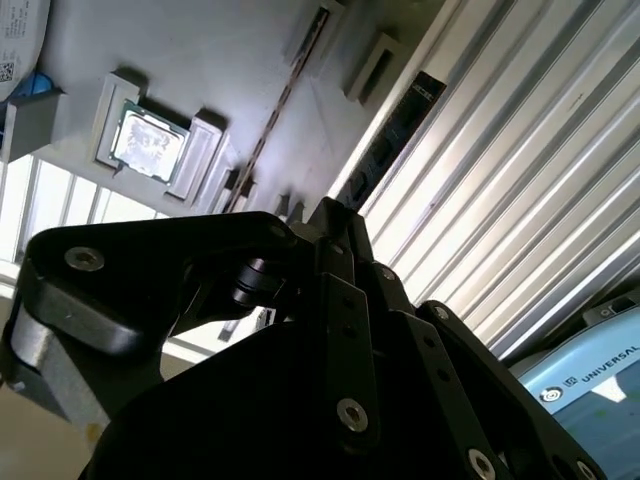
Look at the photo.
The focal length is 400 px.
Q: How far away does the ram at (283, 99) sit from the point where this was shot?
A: 221 millimetres
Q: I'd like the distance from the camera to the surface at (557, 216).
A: 268 millimetres
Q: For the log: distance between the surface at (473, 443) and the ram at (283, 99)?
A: 197 millimetres
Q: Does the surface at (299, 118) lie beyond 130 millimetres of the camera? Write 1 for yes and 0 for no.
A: 1
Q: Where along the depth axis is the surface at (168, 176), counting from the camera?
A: 231 millimetres
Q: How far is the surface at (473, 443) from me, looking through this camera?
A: 65 millimetres
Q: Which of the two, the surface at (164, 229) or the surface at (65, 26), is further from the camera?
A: the surface at (65, 26)
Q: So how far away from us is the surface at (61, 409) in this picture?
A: 75 millimetres
